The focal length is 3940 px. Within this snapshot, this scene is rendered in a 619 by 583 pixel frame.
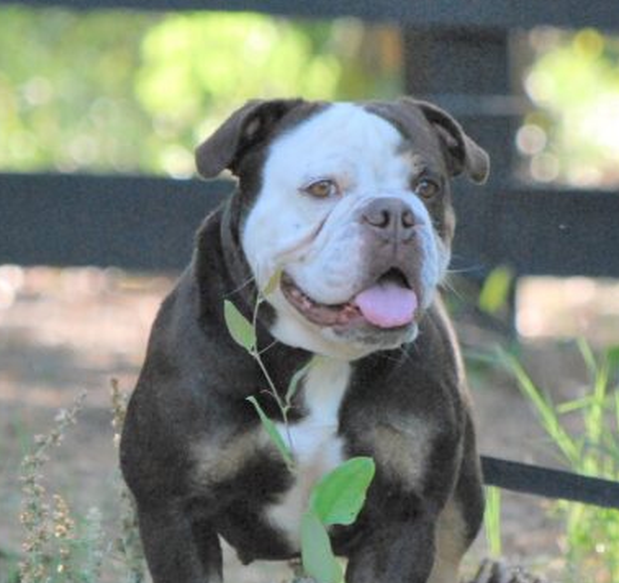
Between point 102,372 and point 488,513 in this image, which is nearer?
point 488,513

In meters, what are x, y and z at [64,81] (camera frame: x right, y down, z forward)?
(-1.32, -1.13, 21.26)

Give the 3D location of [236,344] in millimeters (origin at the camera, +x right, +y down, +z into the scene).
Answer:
(-113, 83, 6120)

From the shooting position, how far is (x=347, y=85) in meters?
20.2

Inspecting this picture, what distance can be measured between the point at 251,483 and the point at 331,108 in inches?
24.9

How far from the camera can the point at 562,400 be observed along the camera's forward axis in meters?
12.4

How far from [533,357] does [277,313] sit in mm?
7215

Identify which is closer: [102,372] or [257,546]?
[257,546]

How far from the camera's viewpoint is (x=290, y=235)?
6064mm

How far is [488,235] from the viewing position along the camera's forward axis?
11100mm

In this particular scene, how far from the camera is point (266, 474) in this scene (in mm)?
6137

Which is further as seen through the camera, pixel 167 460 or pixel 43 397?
pixel 43 397

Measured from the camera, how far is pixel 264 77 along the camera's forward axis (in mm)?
19563

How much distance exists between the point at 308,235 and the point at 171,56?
12747 millimetres

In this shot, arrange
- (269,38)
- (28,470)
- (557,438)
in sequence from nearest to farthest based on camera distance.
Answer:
(28,470) < (557,438) < (269,38)

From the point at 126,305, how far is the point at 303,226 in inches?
444

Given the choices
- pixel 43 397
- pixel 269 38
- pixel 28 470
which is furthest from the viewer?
pixel 269 38

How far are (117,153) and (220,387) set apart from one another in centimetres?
1465

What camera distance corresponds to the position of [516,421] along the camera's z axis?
11.6 meters

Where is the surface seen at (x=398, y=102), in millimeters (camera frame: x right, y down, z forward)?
(149, -316, 6592)

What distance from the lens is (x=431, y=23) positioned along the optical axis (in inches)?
437

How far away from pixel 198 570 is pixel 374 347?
472 mm

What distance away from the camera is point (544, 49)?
93.7 feet
